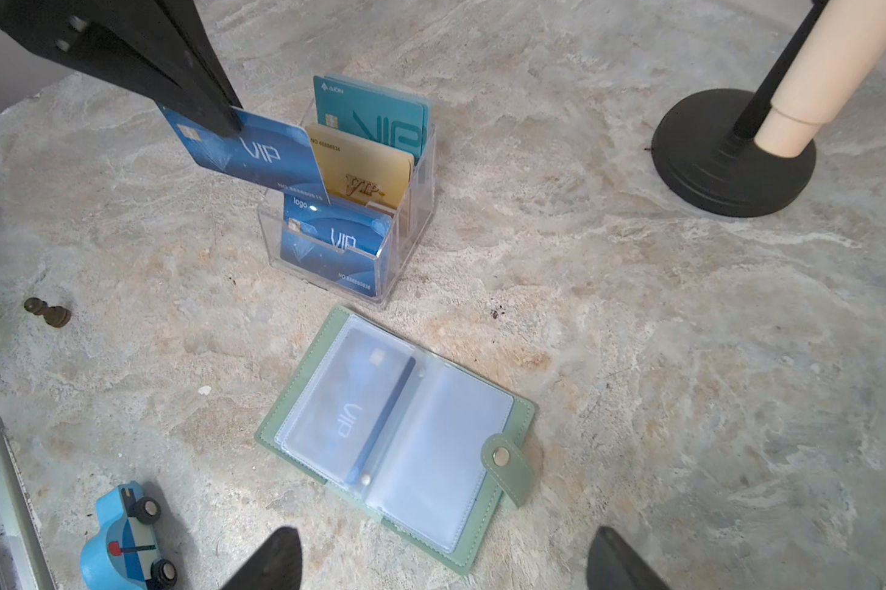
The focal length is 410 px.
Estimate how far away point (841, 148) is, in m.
0.329
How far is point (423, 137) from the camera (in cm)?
28.8
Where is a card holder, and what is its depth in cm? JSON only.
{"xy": [401, 429], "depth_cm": 26.4}
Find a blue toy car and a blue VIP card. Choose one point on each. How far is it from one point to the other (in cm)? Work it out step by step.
Blue toy car: at (129, 573), depth: about 22.5 cm
Blue VIP card: at (267, 155), depth: about 21.1 cm
Offset across the image: about 22.4 cm
Depth offset = 22.5 - 21.1 = 1.4 cm
Distance = sqrt(offset across the image^2 + depth offset^2) = sqrt(22.4^2 + 1.4^2) = 22.4 cm
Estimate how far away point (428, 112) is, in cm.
27.7
